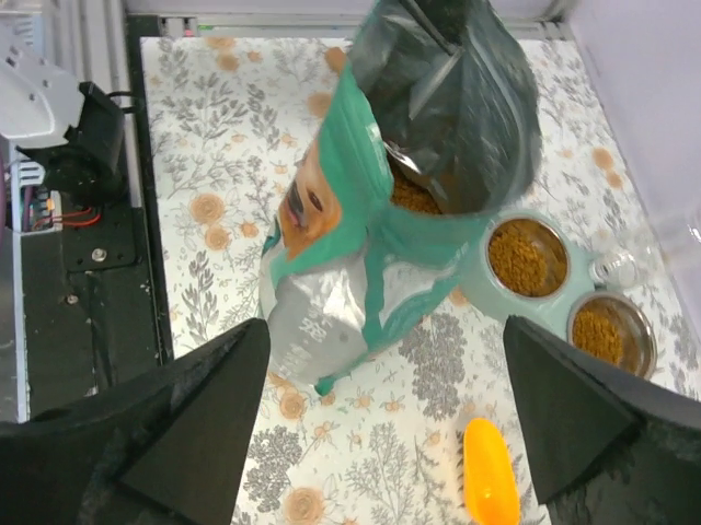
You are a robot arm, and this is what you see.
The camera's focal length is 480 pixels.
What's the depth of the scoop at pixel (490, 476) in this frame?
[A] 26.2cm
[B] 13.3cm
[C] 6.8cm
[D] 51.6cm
D
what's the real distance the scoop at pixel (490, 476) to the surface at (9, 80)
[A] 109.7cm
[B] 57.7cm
B
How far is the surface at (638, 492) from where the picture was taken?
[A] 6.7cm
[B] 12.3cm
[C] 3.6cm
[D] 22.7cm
A
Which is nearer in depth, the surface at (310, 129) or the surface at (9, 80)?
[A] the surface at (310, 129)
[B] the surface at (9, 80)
B
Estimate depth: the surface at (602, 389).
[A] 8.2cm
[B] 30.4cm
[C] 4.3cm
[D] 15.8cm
A
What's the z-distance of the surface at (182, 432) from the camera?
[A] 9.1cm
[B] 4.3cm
A
